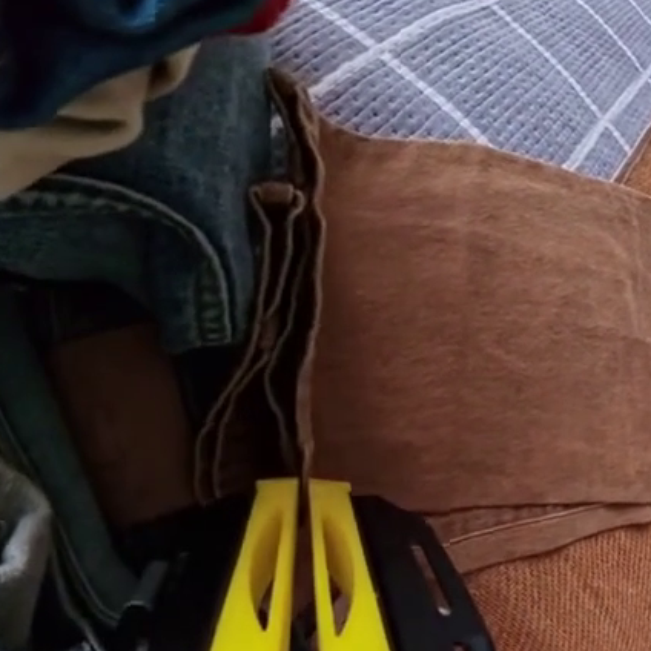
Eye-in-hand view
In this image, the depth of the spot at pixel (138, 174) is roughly 0.171 metres.
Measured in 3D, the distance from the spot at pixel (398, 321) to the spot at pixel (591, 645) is 0.452 metres.
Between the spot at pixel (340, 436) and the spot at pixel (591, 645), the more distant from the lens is the spot at pixel (591, 645).
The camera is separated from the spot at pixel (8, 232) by 0.154 metres.
